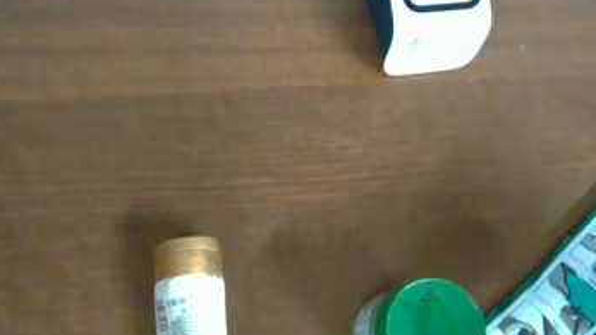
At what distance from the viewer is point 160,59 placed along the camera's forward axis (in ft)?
1.587

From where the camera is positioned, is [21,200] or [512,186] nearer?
[21,200]

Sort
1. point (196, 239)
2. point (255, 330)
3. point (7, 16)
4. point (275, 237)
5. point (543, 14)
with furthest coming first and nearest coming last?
1. point (543, 14)
2. point (7, 16)
3. point (275, 237)
4. point (255, 330)
5. point (196, 239)

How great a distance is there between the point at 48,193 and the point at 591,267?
0.437 metres

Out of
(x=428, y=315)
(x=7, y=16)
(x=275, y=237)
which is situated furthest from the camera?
(x=7, y=16)

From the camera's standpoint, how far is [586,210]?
1.647ft

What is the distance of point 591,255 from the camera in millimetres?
464

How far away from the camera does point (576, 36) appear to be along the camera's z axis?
57.4 centimetres

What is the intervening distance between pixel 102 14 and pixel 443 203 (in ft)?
1.121

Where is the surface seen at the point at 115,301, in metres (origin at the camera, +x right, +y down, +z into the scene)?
(-0.135, 0.099, 0.404)

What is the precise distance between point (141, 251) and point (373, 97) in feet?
0.796

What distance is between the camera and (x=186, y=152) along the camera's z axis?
0.456m

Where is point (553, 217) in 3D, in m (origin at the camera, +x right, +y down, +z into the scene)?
(0.221, 0.044, 0.494)

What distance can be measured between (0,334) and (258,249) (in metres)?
0.195

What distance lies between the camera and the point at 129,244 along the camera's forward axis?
420 millimetres

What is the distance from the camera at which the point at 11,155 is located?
0.429 m

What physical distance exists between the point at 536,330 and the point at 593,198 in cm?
14.6

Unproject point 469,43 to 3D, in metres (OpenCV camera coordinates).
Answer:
(0.148, -0.107, 0.493)

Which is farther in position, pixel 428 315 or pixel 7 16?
pixel 7 16

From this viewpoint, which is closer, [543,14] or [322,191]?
[322,191]

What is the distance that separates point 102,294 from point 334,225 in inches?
7.37

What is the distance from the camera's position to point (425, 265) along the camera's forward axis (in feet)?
1.499

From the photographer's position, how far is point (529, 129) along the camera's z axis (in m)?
0.523
